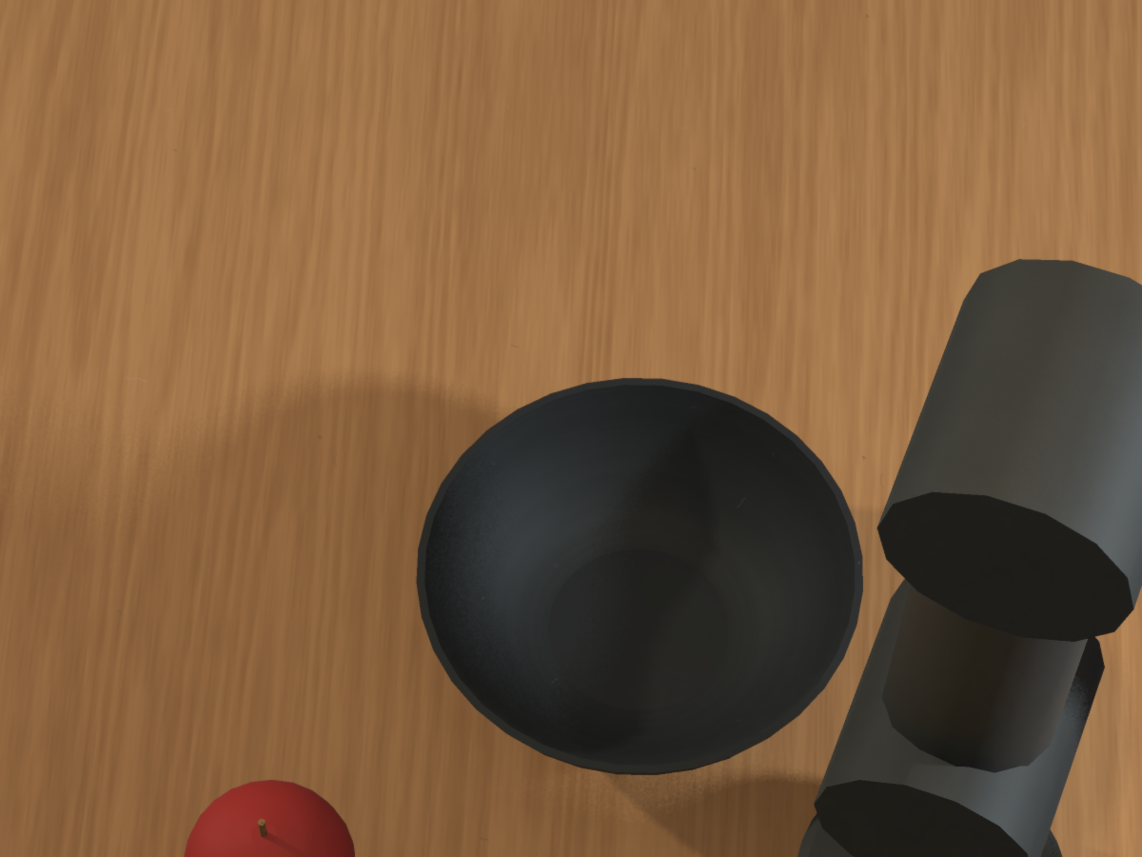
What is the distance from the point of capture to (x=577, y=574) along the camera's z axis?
1.397 metres

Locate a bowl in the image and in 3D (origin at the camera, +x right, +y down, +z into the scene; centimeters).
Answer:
[639,575], at (2.6, 5.5, 139.7)

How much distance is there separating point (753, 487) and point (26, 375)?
289mm

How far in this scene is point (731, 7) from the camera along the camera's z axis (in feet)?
5.033

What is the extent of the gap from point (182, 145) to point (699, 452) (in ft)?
0.857

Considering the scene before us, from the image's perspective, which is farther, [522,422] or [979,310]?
[522,422]

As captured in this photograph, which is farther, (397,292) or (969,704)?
(397,292)

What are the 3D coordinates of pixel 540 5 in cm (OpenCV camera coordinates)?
(-1.3, -17.4, 153.5)

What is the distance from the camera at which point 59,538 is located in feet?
4.629

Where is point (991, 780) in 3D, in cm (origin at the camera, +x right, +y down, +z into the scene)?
(13.1, 10.9, 115.7)

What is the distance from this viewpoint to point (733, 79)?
1516mm

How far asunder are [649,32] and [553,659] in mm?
291

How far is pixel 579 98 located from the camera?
59.51 inches

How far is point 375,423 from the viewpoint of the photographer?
143.5cm

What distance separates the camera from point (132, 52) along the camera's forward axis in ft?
5.001

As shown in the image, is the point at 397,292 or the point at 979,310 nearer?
the point at 979,310

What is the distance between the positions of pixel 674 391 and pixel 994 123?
0.688 ft

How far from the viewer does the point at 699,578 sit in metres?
1.396
